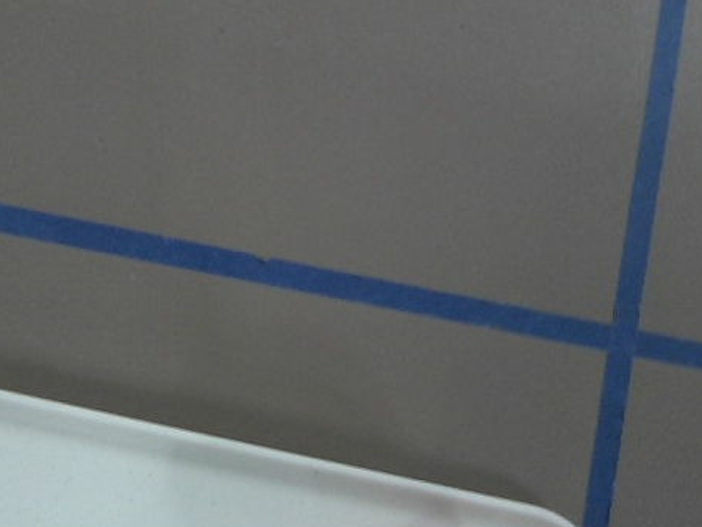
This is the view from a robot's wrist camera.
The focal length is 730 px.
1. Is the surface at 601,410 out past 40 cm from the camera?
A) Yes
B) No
B)
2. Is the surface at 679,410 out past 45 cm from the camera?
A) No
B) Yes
A)
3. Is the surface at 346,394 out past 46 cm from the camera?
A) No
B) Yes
A)
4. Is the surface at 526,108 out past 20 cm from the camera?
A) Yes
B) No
A)
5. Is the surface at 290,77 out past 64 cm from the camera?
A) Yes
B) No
B)
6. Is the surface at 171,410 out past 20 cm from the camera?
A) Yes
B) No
A)
